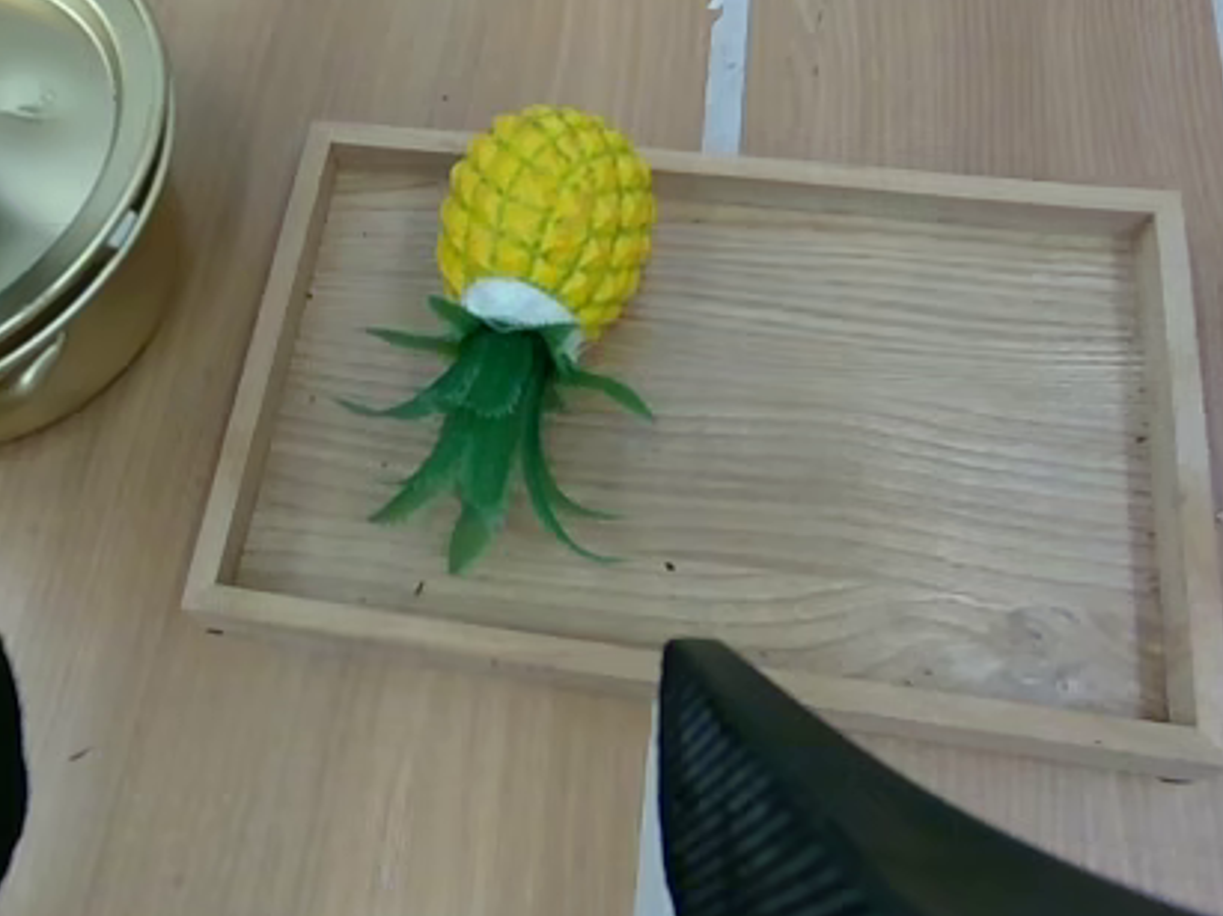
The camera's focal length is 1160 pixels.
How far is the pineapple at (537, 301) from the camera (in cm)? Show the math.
True size: about 12.5 cm
Edge pixels: (450, 549), (602, 120)
Apparent size = sqrt((602 - 450)^2 + (549 - 120)^2) = 455 px
Distance = focal length * true size / apparent size = 1160 * 12.5 / 455 = 31.9 cm
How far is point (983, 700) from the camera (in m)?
0.278
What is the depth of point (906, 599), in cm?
30.5
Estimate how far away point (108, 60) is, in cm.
33.1
